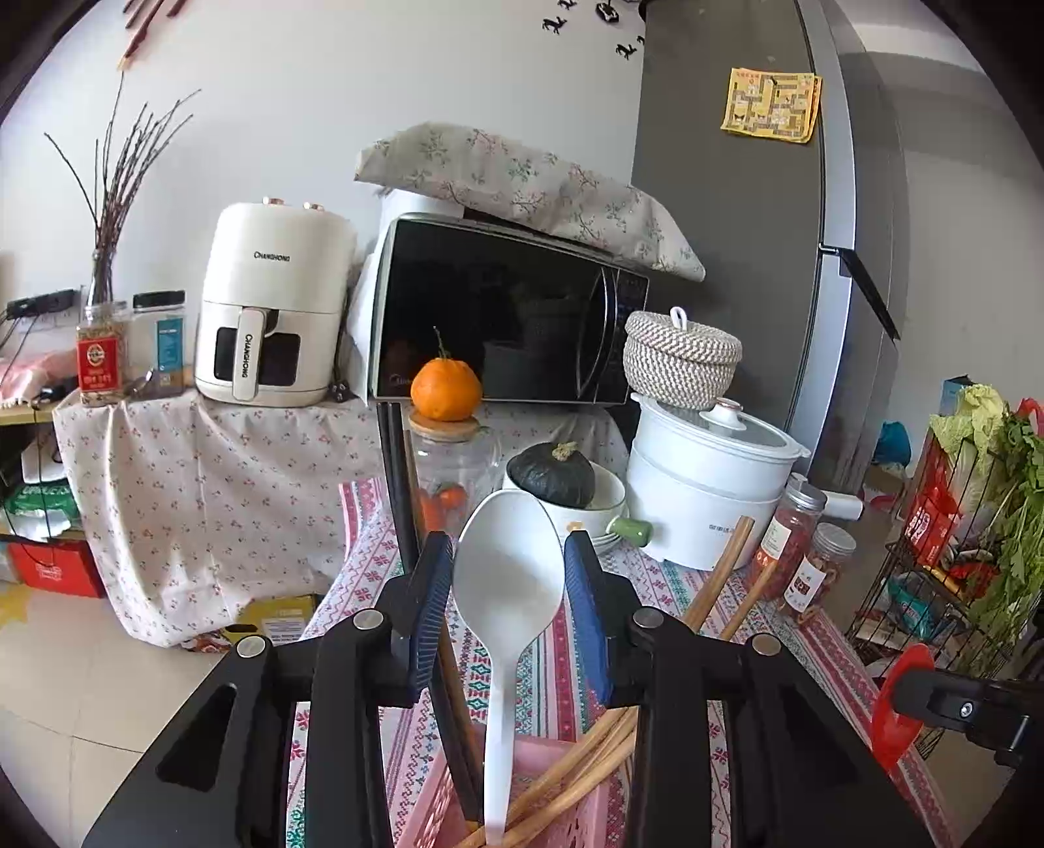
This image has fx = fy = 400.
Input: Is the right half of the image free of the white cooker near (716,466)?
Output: No
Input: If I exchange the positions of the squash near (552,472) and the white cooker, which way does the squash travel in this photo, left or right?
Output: Right
